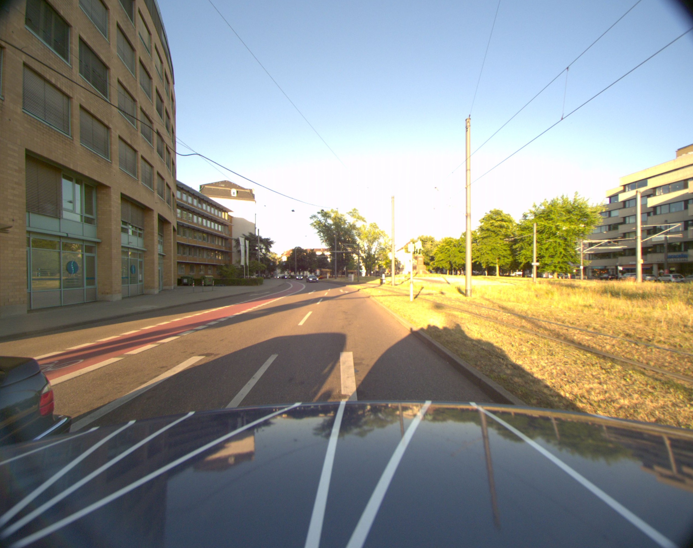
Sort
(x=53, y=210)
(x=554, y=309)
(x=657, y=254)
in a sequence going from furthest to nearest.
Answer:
1. (x=657, y=254)
2. (x=53, y=210)
3. (x=554, y=309)

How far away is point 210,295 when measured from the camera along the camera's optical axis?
20499 mm

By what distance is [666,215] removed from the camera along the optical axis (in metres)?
51.2

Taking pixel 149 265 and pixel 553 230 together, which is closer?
pixel 149 265

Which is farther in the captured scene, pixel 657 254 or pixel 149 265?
pixel 657 254

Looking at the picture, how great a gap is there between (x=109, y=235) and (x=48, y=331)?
354 inches

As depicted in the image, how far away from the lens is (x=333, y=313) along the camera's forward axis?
10.7m

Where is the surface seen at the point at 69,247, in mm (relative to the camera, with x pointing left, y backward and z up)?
(15714, -14132, 1528)

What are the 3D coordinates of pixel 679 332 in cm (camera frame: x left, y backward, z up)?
(-885, -680, -155)

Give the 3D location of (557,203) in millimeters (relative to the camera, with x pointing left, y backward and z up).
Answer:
(-37952, -45756, 12630)

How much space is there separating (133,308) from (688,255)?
77.3 m

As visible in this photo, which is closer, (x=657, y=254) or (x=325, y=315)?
(x=325, y=315)

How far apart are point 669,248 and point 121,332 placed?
289 feet

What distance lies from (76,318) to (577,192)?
66506 millimetres

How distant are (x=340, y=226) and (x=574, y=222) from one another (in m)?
51.4

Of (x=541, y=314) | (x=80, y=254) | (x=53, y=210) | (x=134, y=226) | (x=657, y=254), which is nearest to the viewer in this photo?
(x=541, y=314)

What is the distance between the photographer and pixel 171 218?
25387 mm

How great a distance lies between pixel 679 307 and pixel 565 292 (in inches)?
292

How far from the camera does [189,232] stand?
4427cm

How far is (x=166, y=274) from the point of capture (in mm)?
24962

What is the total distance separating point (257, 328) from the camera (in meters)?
8.21

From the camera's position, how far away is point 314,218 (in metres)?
66.4

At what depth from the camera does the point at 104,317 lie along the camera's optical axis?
34.6 feet
